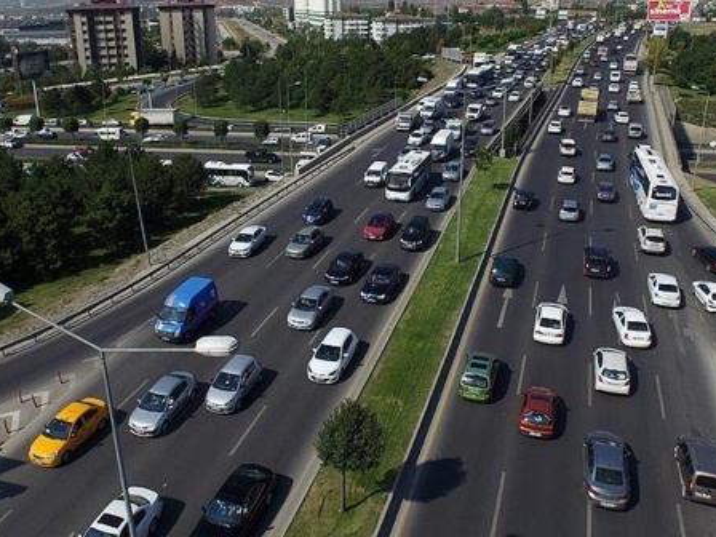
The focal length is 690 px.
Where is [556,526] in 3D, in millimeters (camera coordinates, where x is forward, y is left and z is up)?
(25553, -7364, -9555)

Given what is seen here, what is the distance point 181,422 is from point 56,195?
99.9 ft

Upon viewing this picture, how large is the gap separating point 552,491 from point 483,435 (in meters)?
4.31

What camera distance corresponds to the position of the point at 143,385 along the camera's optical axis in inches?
1384

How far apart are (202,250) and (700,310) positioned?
35.2 metres

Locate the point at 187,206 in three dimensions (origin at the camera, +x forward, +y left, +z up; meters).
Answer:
(68.44, 16.95, 6.13)

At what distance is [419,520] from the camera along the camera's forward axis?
85.3 ft

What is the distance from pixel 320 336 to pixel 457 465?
13.4m

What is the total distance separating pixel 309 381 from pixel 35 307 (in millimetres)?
23047

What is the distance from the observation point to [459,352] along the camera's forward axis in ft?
125

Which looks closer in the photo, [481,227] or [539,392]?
[539,392]

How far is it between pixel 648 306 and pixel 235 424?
2694cm

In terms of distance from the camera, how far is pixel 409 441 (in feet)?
98.2

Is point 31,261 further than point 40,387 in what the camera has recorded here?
Yes

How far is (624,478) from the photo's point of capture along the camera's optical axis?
26307 mm

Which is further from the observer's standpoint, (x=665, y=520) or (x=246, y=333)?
(x=246, y=333)

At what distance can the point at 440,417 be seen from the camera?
1268 inches

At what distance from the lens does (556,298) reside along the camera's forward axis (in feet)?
145

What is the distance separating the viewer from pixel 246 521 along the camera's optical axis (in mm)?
24785

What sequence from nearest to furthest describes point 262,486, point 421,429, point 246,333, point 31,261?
point 262,486 → point 421,429 → point 246,333 → point 31,261

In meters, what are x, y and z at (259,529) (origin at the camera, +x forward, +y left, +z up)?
(25.52, 3.65, -9.69)

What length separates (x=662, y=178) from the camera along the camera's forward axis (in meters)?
58.7

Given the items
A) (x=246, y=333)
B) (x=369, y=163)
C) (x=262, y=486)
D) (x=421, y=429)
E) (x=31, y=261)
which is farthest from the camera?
(x=369, y=163)
